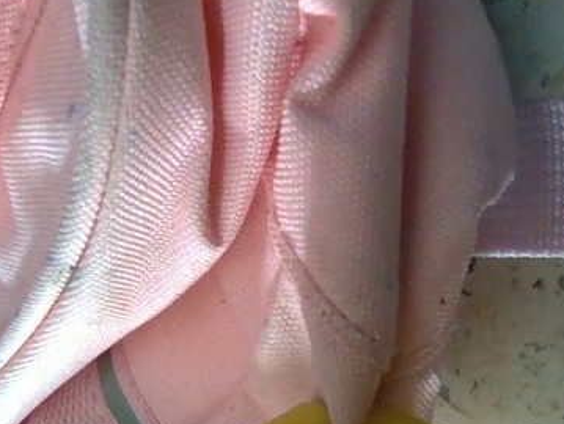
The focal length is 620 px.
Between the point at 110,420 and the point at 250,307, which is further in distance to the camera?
the point at 110,420

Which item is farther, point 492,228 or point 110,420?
point 110,420

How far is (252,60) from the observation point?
9.1 cm

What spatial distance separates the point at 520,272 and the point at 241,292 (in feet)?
0.17

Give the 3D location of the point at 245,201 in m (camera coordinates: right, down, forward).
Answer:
(-0.006, -0.002, 0.105)

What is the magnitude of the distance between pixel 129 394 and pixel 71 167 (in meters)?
0.06

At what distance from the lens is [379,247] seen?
0.09 m

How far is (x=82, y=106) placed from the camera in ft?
0.33

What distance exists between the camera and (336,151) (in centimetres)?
8.6

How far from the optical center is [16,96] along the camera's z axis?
116mm

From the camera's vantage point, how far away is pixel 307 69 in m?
0.09

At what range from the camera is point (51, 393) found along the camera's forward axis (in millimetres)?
146

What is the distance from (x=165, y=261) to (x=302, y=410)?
38 millimetres

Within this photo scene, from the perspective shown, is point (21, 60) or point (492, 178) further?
point (21, 60)

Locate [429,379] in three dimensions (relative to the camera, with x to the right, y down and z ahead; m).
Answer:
(0.024, 0.027, 0.097)

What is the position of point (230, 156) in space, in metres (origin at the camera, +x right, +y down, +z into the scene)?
(-0.008, -0.009, 0.100)

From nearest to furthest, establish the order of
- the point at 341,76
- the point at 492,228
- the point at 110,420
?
1. the point at 341,76
2. the point at 492,228
3. the point at 110,420

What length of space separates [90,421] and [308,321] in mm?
77

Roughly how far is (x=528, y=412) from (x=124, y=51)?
0.295 ft

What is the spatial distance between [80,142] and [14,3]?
3.2 cm

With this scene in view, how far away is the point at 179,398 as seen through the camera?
132 mm

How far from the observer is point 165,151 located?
0.10 metres

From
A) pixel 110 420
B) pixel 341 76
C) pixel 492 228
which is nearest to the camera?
pixel 341 76
